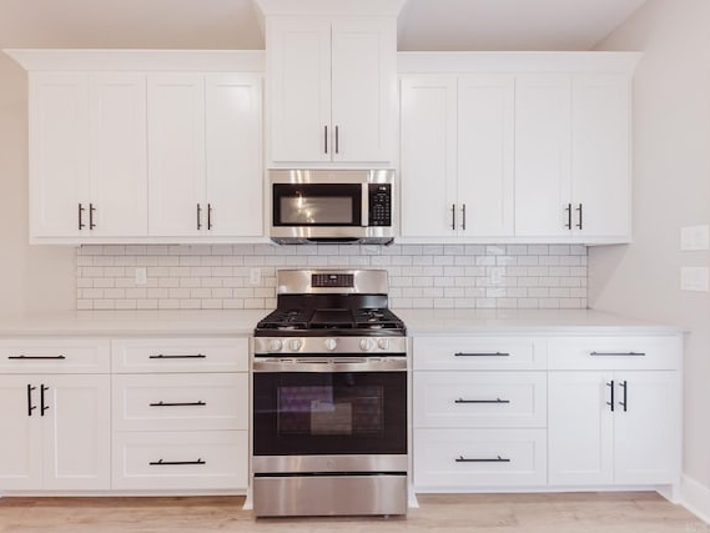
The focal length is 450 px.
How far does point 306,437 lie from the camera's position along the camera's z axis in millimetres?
2187

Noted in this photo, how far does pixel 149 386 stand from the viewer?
225cm

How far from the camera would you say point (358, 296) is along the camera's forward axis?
2935 mm

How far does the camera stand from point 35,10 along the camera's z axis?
2.53 metres

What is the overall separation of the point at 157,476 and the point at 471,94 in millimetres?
2744

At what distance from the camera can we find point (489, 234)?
2.74 m

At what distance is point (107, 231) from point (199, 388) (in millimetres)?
1115

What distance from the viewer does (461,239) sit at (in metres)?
2.74

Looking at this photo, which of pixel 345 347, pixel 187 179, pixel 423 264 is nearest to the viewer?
pixel 345 347

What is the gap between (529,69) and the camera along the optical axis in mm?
2711

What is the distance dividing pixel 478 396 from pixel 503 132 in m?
1.54

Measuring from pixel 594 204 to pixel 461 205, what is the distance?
805 millimetres

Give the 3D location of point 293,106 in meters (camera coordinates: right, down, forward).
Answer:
(-0.35, -0.91, 2.53)

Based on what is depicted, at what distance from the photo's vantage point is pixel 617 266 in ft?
9.47

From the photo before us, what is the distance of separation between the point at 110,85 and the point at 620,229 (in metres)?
3.15

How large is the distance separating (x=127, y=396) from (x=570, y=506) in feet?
7.80

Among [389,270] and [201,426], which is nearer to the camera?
[201,426]

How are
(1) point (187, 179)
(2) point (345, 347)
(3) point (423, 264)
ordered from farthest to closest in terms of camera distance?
1. (3) point (423, 264)
2. (1) point (187, 179)
3. (2) point (345, 347)

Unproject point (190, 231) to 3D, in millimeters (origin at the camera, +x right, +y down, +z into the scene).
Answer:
(-982, -208, 2622)

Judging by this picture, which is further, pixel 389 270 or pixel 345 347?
pixel 389 270

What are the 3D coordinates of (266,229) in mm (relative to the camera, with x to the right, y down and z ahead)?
(-529, -223, 2643)

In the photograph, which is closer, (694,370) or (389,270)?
(694,370)

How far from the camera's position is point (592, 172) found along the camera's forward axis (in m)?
2.75
